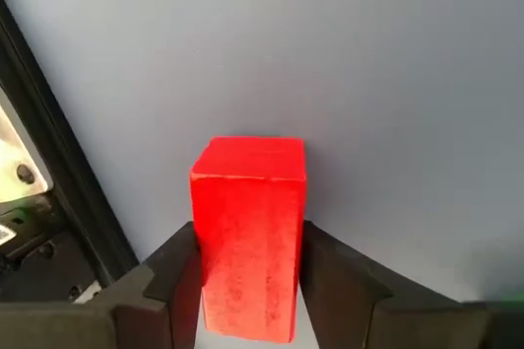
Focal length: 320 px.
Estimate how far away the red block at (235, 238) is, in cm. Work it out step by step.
True size ~ 2.7 cm
Edge pixels: (198, 238), (301, 240)
Apparent size = sqrt((301 - 198)**2 + (240 - 238)**2) = 103 px
Depth = focal length * true size / apparent size = 320 * 2.7 / 103 = 8.4 cm
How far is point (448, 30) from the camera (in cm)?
7.2
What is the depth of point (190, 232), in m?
0.093
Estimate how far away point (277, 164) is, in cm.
8.4
